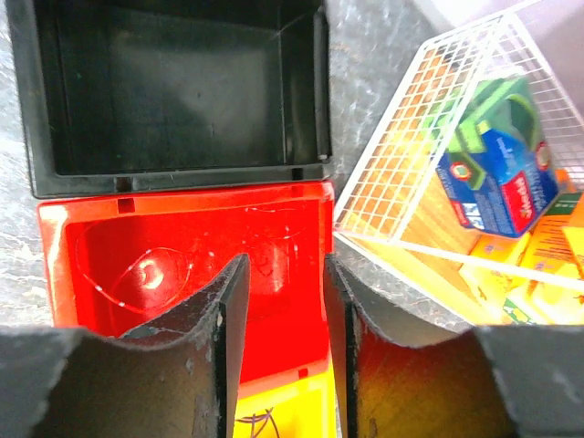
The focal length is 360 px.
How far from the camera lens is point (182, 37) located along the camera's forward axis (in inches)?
9.17

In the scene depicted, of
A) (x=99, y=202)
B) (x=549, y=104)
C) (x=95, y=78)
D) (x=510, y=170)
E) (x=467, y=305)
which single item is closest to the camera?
(x=99, y=202)

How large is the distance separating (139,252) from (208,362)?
187mm

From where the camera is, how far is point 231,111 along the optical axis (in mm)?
255

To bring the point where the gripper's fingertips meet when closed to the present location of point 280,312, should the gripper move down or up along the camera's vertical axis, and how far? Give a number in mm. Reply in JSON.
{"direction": "down", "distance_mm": 58}

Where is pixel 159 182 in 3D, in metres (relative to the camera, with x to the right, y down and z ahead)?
(-0.062, -0.017, 0.167)

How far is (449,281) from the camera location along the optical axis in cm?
36.8

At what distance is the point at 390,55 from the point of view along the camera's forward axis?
314 mm

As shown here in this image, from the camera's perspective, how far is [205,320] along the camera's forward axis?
8.2 cm

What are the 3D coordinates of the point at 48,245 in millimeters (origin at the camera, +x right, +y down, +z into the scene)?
(-104, 11, 152)

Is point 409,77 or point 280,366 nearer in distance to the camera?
point 280,366

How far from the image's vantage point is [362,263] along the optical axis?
329 millimetres

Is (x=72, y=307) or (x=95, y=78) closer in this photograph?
(x=72, y=307)

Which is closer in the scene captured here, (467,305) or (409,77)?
(409,77)

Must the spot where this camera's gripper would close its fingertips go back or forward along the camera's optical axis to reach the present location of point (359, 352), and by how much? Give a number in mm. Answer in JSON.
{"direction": "back", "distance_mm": 73}

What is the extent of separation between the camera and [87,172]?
0.218m

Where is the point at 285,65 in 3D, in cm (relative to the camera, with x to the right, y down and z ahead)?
(-0.4, -11.4, 26.4)

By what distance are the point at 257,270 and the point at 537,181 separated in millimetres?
252

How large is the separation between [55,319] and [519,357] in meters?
0.180

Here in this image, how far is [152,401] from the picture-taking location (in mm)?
51

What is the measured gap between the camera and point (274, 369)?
22.0 centimetres

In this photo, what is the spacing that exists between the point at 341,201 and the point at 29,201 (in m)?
0.219

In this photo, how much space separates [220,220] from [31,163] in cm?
13.1

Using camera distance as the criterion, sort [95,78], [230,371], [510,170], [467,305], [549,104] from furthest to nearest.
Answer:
[467,305], [549,104], [510,170], [95,78], [230,371]

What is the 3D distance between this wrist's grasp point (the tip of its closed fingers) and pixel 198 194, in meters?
0.060

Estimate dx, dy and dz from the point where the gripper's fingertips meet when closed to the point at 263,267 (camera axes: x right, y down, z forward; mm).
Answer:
(-19, 20, 131)

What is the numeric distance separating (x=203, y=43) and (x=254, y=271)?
0.167 m
